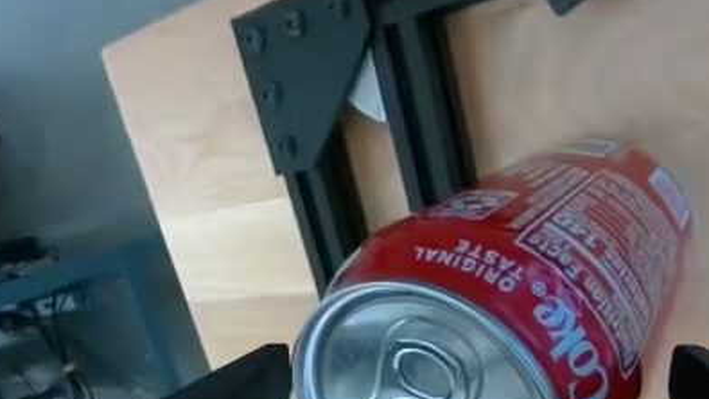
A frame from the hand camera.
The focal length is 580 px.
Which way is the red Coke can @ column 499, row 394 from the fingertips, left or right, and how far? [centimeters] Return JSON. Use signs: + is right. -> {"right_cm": 0.2}
